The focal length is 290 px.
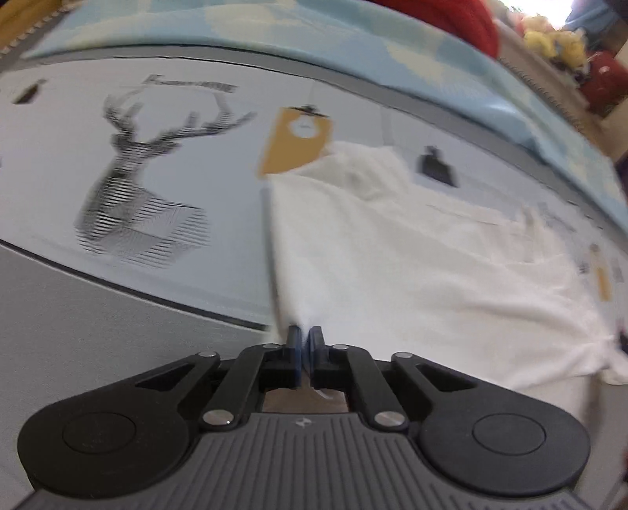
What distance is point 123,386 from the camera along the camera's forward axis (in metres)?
0.064

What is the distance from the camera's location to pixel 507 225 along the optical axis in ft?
1.026

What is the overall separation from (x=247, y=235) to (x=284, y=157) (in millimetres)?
92

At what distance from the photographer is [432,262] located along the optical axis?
0.229 m

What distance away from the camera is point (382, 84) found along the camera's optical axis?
0.374 metres

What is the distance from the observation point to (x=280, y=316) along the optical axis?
19.3 cm

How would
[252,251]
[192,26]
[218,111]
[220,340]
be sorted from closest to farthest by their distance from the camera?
[220,340] → [252,251] → [218,111] → [192,26]

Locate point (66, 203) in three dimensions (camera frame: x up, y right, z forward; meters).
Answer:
(0.055, -0.222, 0.198)

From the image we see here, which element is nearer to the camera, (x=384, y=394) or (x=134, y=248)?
(x=384, y=394)

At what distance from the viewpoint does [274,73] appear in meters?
0.328

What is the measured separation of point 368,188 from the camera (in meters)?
0.245

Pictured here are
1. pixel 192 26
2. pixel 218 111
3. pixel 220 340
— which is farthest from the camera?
pixel 192 26

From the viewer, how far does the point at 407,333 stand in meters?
0.202

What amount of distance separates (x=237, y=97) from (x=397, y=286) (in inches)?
10.54

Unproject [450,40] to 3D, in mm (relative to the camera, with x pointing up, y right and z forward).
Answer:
(455, 292, 415)

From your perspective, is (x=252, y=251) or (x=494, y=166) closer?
(x=252, y=251)

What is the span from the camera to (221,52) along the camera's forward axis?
0.333 metres

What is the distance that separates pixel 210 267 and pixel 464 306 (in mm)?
205

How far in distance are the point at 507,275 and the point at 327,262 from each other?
0.192 m

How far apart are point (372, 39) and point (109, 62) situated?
0.434 meters

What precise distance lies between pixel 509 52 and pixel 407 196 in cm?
111.8

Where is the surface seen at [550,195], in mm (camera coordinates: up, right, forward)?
(124, 445, 388)

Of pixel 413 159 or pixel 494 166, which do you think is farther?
pixel 494 166
